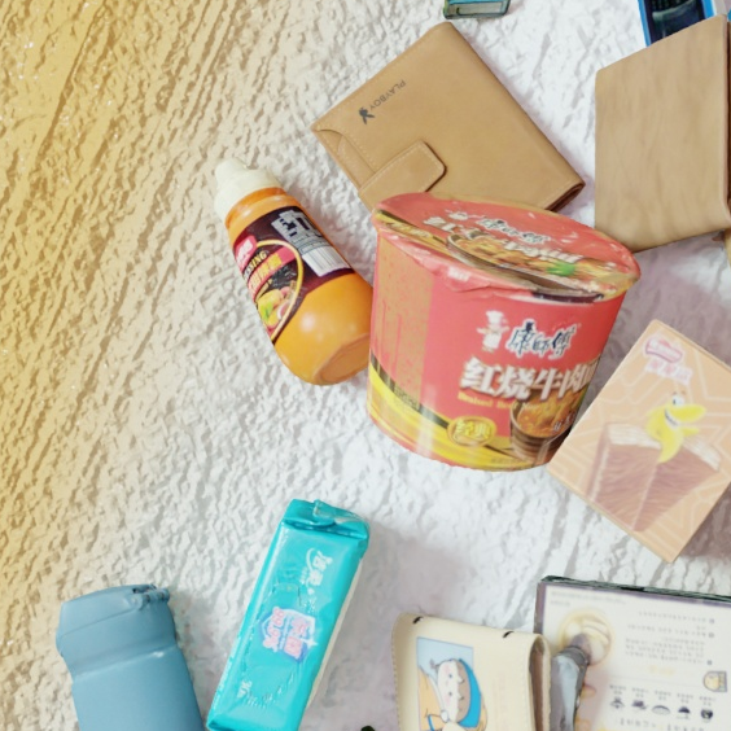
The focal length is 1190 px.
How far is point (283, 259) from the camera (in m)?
0.649
